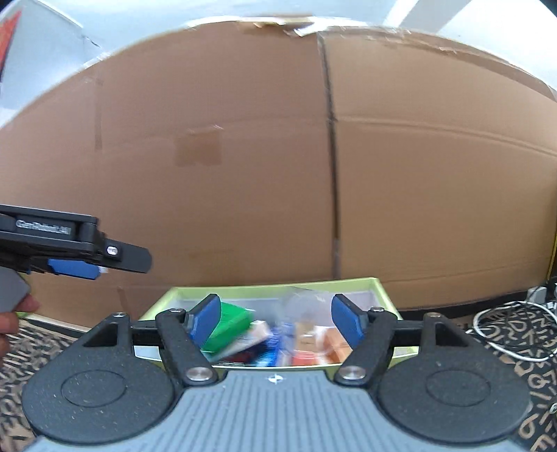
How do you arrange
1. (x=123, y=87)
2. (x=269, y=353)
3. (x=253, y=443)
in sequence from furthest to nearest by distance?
(x=123, y=87) > (x=269, y=353) > (x=253, y=443)

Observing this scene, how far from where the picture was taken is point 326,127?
0.947ft

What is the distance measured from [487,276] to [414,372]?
0.396m

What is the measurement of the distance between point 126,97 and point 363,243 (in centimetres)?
37.8

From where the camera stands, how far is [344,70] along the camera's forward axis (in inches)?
10.72

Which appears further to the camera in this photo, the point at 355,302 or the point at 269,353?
the point at 355,302

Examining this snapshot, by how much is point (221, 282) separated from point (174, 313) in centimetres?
24.8

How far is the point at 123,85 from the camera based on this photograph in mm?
282

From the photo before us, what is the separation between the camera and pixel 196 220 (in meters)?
0.316

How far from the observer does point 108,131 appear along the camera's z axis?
0.970 feet

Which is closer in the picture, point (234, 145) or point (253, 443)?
point (253, 443)

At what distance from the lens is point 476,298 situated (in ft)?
1.027

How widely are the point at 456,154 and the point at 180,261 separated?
402 mm

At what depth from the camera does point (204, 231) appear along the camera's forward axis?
0.318 m

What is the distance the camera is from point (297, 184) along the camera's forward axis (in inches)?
11.94

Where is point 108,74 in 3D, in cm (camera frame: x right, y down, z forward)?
(-25.4, -23.2, 27.8)

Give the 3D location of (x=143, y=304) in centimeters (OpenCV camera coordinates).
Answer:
(-20.5, 11.8, 34.2)
